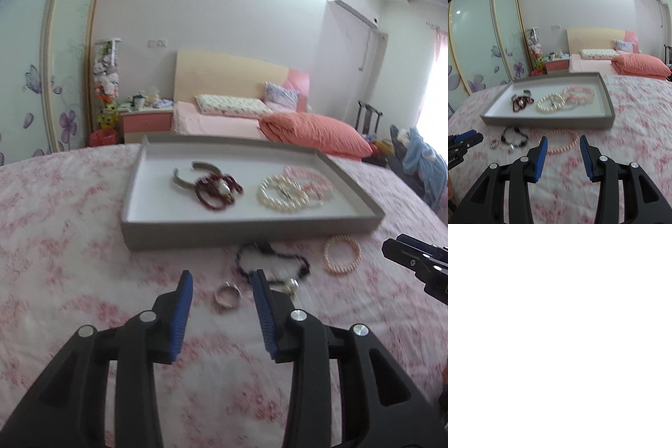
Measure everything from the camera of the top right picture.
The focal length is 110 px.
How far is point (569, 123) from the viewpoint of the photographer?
183mm

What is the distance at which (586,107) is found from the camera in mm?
239

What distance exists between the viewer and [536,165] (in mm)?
71

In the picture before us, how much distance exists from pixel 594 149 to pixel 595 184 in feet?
0.258

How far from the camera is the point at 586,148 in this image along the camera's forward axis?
87 millimetres

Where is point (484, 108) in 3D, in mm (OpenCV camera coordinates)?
(-287, -12, 327)

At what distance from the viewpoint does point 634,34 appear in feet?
4.321

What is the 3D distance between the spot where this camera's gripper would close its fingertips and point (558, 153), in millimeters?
50

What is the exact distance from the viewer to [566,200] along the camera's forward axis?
10.5 cm

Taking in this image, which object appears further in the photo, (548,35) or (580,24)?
(548,35)

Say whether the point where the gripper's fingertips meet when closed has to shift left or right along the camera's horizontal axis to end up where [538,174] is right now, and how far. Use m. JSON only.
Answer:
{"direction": "left", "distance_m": 0.022}

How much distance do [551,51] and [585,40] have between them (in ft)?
2.424

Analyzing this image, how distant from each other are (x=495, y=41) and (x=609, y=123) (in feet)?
5.424

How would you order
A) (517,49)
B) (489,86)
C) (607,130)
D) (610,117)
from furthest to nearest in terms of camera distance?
(517,49) > (489,86) > (607,130) > (610,117)

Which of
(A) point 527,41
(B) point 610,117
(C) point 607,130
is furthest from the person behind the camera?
(A) point 527,41

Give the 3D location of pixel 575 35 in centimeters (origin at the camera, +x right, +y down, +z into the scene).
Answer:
(27.8, -144.9, 162.1)

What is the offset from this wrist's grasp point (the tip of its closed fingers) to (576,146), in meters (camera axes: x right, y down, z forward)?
(0.023, 0.021, 0.042)

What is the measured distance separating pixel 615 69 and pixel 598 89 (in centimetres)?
113.4

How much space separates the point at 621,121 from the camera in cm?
19.0

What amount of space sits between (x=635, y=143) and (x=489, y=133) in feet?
1.061

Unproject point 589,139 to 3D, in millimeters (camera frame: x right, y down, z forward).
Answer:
(51, 48, 175)

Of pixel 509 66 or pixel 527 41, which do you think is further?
pixel 527 41

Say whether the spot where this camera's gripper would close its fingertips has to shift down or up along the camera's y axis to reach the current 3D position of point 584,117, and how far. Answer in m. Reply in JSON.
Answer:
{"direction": "up", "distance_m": 0.027}

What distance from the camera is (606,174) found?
2.07 inches

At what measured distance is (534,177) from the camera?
60 millimetres

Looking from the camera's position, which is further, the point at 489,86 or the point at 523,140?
the point at 489,86

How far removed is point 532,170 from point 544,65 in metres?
2.126
